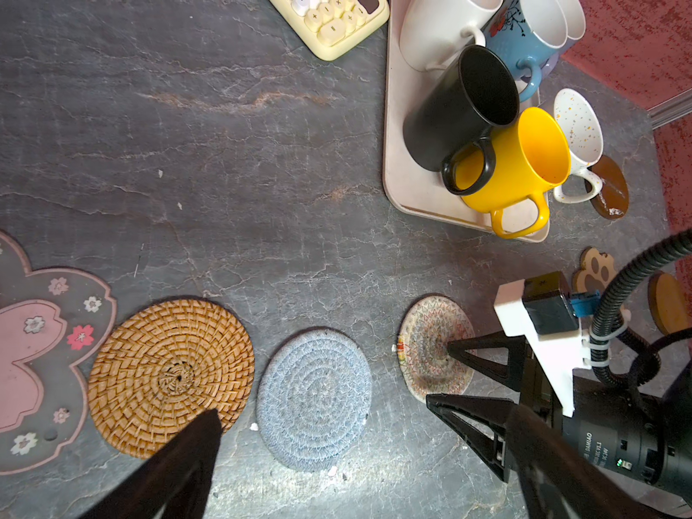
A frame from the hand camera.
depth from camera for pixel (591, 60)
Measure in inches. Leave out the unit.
21.4
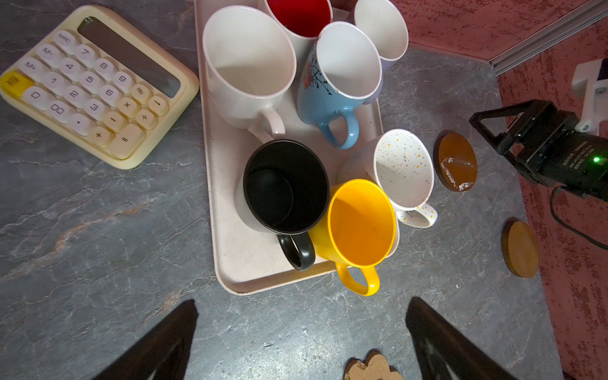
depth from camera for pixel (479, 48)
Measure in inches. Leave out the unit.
20.0
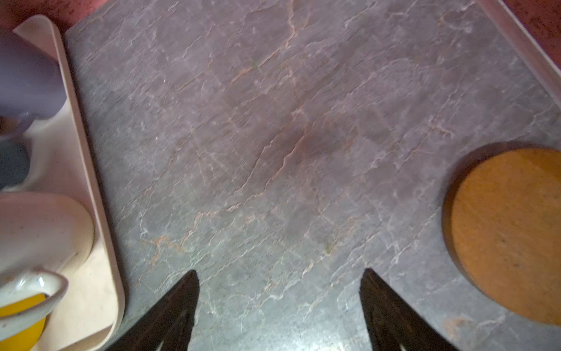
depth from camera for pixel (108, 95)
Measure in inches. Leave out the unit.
9.3
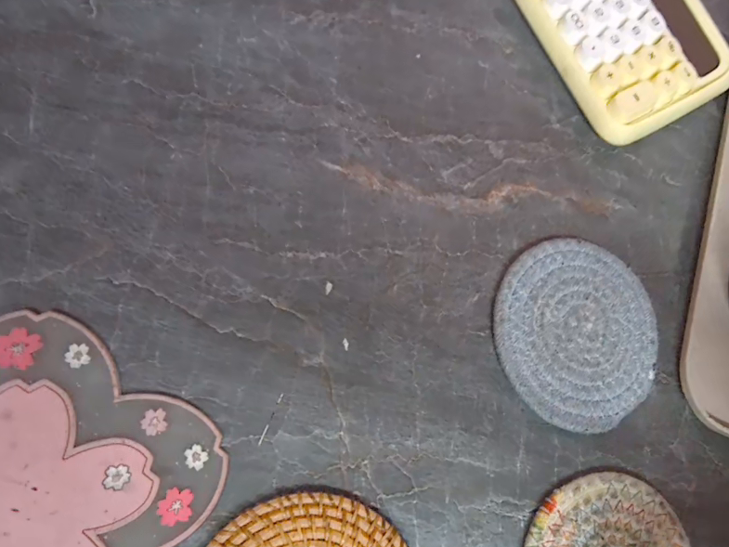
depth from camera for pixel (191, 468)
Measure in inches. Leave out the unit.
11.7
